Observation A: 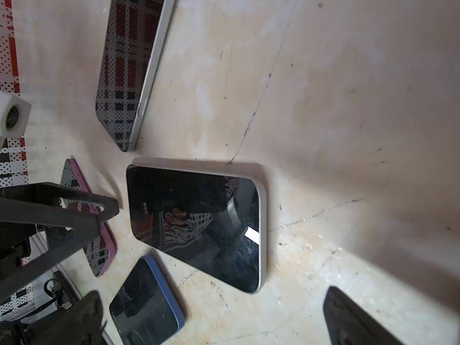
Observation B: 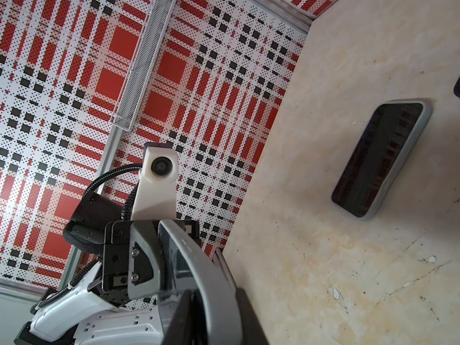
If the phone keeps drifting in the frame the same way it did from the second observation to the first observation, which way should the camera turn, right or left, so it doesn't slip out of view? Left
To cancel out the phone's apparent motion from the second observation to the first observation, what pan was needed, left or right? Left
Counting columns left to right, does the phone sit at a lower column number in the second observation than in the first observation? No
